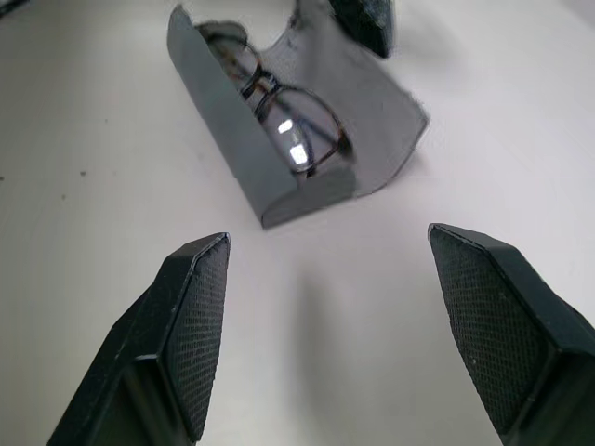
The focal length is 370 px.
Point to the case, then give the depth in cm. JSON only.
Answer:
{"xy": [218, 125], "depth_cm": 20.6}

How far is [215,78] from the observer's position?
204 millimetres

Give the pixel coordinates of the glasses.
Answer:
(290, 125)

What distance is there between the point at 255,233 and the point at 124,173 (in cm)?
7.8

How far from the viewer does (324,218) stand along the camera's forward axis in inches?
7.92

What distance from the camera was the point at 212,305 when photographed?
8.1 cm

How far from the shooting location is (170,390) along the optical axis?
0.060 metres

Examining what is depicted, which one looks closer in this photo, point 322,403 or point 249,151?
point 322,403

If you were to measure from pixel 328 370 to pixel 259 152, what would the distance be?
0.106 m

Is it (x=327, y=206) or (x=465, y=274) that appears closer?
(x=465, y=274)

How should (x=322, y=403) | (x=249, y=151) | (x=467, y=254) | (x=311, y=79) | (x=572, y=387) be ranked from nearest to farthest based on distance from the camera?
1. (x=572, y=387)
2. (x=467, y=254)
3. (x=322, y=403)
4. (x=249, y=151)
5. (x=311, y=79)

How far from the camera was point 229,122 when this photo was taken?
0.649 feet

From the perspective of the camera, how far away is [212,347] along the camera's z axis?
0.263 feet

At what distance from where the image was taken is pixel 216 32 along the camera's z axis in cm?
23.5

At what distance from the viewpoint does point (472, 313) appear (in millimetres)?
78

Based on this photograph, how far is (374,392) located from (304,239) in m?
0.079

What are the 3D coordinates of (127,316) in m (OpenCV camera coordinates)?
(-0.029, 0.016, 0.063)

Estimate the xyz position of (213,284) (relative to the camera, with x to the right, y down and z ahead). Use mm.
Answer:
(-18, 14, 83)
